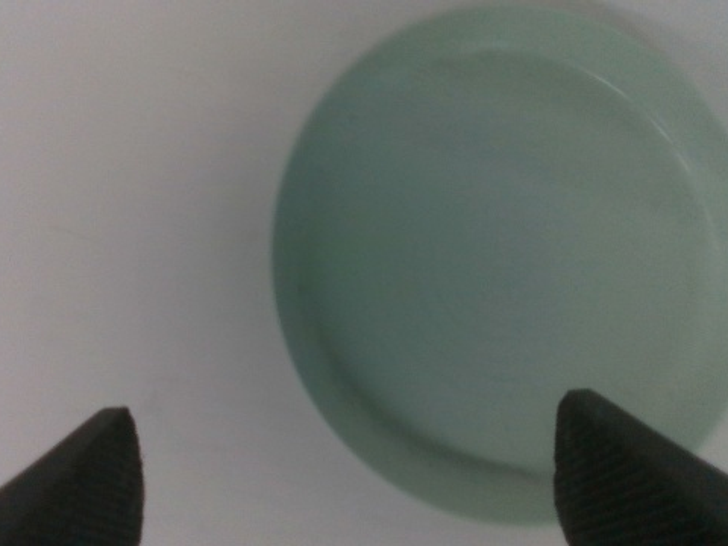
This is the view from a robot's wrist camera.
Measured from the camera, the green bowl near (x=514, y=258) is 26.6 cm away.
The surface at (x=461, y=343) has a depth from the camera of 26.0 cm.
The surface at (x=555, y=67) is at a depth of 27.4 cm.
